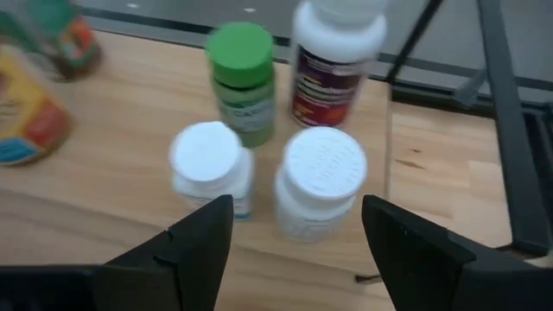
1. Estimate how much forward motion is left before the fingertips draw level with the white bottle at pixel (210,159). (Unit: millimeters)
50 millimeters.
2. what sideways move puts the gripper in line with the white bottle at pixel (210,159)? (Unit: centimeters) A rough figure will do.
5 centimeters to the left.
